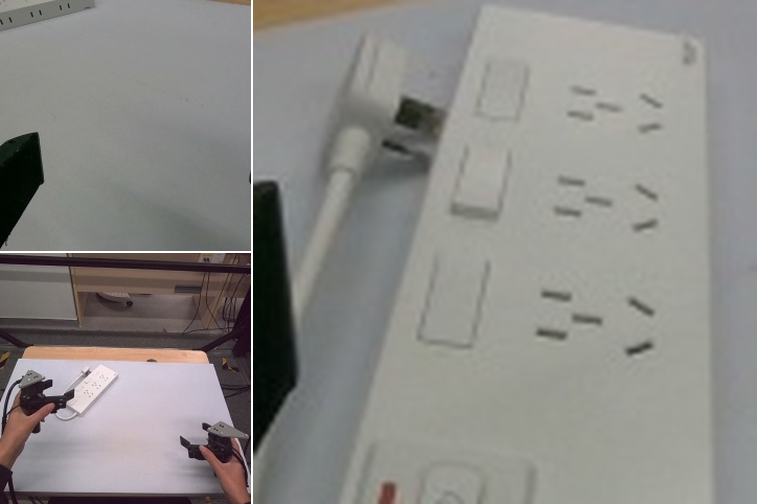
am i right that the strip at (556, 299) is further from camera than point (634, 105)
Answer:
no
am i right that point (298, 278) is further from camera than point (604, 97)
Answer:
no
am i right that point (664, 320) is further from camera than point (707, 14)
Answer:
no
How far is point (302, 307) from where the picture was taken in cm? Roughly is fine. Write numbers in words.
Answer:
twenty-five centimetres
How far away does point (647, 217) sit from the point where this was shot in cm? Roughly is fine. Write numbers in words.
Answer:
twenty-eight centimetres
